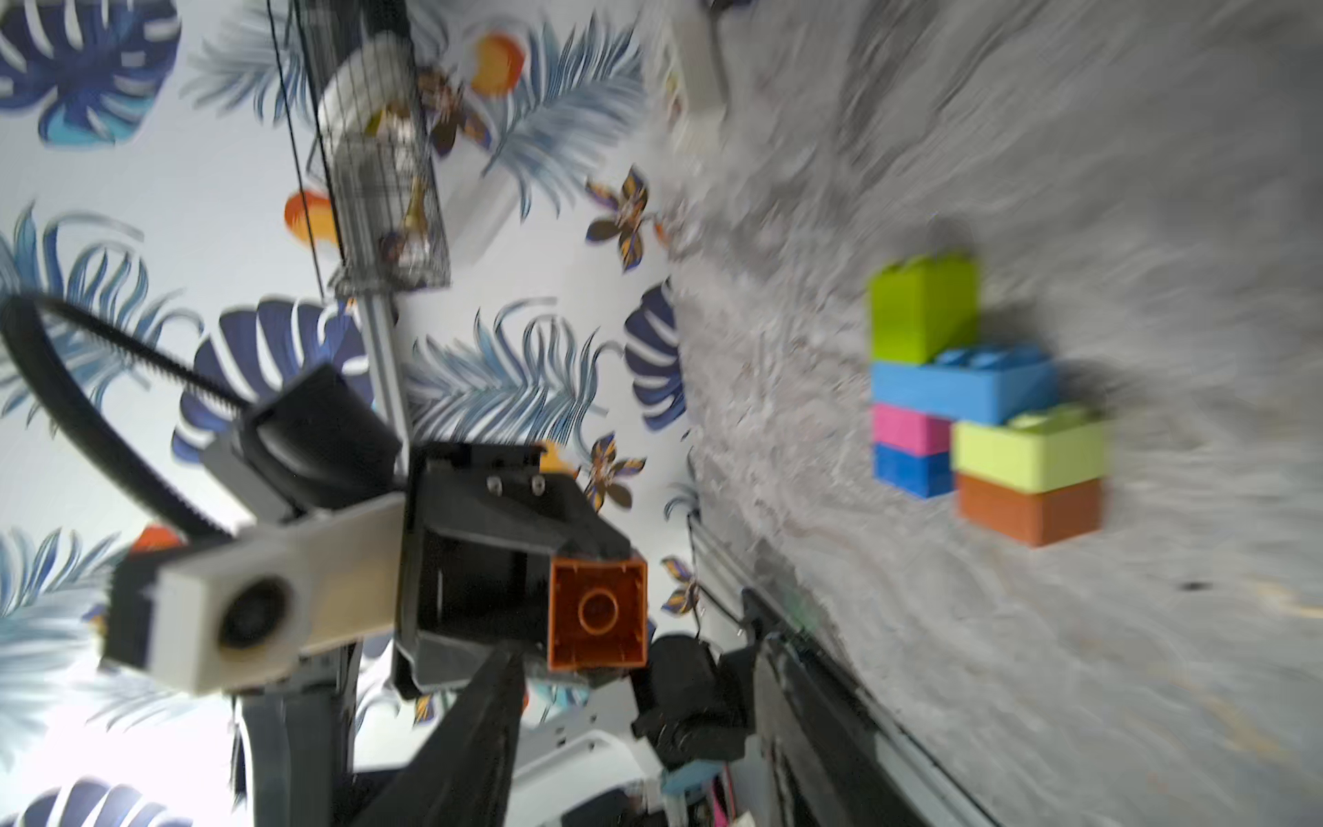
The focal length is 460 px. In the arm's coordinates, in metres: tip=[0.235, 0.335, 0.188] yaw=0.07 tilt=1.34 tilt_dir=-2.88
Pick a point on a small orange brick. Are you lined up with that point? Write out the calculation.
Small orange brick: pixel (1058, 515)
Spot straight below the gripper: (1288, 508)
Offset right in the image ~ -0.030 m
Offset up in the image ~ -0.032 m
Image right, in the arm's axes = (cos(yaw), sin(yaw)) = (cos(0.07), sin(0.07)) = (0.998, 0.070)
Image up, in the arm's axes = (-sin(yaw), cos(yaw)) = (-0.070, 0.998)
Move = offset right * image right + offset up * image up = -0.030 * (0.998, 0.070) + (-0.032) * (-0.070, 0.998) = (-0.028, -0.034) m
Goal = tip + move = (0.235, 0.335) + (-0.028, -0.034) = (0.207, 0.301) m
Length of the move = sqrt((-0.028)**2 + (-0.034)**2) = 0.044 m
Lined up (within 0.02 m)? 0.044 >= 0.02, so no
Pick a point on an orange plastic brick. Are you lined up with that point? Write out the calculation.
Orange plastic brick: pixel (599, 593)
Spot straight below the gripper: (1288, 508)
Offset right in the image ~ -0.039 m
Offset up in the image ~ -0.034 m
Image right, in the arm's axes = (cos(yaw), sin(yaw)) = (cos(0.07), sin(0.07)) = (0.998, 0.070)
Image up, in the arm's axes = (-sin(yaw), cos(yaw)) = (-0.070, 0.998)
Move = offset right * image right + offset up * image up = -0.039 * (0.998, 0.070) + (-0.034) * (-0.070, 0.998) = (-0.037, -0.037) m
Goal = tip + move = (0.235, 0.335) + (-0.037, -0.037) = (0.198, 0.298) m
Length of the move = sqrt((-0.037)**2 + (-0.037)**2) = 0.052 m
Lined up (within 0.02 m)? 0.052 >= 0.02, so no
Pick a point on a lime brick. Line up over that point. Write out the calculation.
Lime brick: pixel (925, 291)
Spot straight below the gripper: (1288, 508)
Offset right in the image ~ -0.112 m
Offset up in the image ~ 0.013 m
Image right, in the arm's axes = (cos(yaw), sin(yaw)) = (cos(0.07), sin(0.07)) = (0.998, 0.070)
Image up, in the arm's axes = (-sin(yaw), cos(yaw)) = (-0.070, 0.998)
Move = offset right * image right + offset up * image up = -0.112 * (0.998, 0.070) + 0.013 * (-0.070, 0.998) = (-0.113, 0.005) m
Goal = tip + move = (0.235, 0.335) + (-0.113, 0.005) = (0.122, 0.340) m
Length of the move = sqrt((-0.113)**2 + 0.005**2) = 0.113 m
Lined up before moving (within 0.02 m)? 0.113 >= 0.02, so no
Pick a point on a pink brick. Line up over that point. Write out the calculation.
Pink brick: pixel (911, 432)
Spot straight below the gripper: (1288, 508)
Offset right in the image ~ -0.090 m
Offset up in the image ~ -0.044 m (measured in the arm's xy plane; from this camera angle, the point appears above the landing spot)
Image right, in the arm's axes = (cos(yaw), sin(yaw)) = (cos(0.07), sin(0.07)) = (0.998, 0.070)
Image up, in the arm's axes = (-sin(yaw), cos(yaw)) = (-0.070, 0.998)
Move = offset right * image right + offset up * image up = -0.090 * (0.998, 0.070) + (-0.044) * (-0.070, 0.998) = (-0.087, -0.050) m
Goal = tip + move = (0.235, 0.335) + (-0.087, -0.050) = (0.148, 0.285) m
Length of the move = sqrt((-0.087)**2 + (-0.050)**2) = 0.100 m
Lined up before moving (within 0.02 m)? 0.100 >= 0.02, so no
